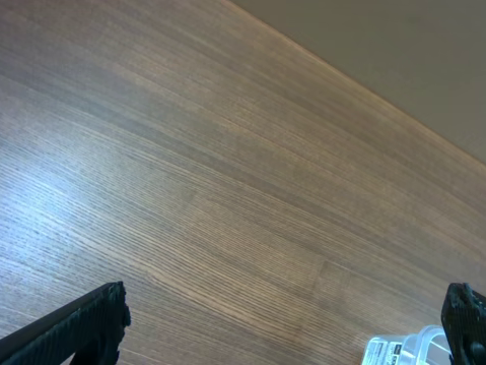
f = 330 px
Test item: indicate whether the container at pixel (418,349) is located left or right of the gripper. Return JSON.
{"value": "right"}
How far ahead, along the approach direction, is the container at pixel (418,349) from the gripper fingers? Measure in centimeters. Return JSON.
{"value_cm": 11.8}
